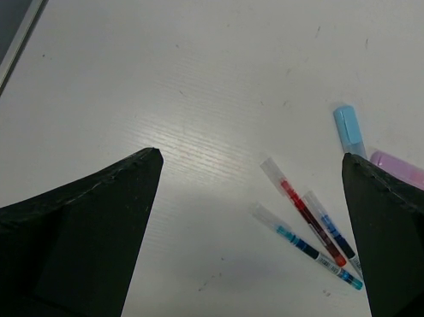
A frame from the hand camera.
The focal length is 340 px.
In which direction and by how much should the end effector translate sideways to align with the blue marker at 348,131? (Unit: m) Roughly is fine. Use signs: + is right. 0.10
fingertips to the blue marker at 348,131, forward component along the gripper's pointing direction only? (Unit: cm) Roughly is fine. 15
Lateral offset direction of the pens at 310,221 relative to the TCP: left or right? right
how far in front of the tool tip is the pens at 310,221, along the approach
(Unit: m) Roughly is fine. 0.07
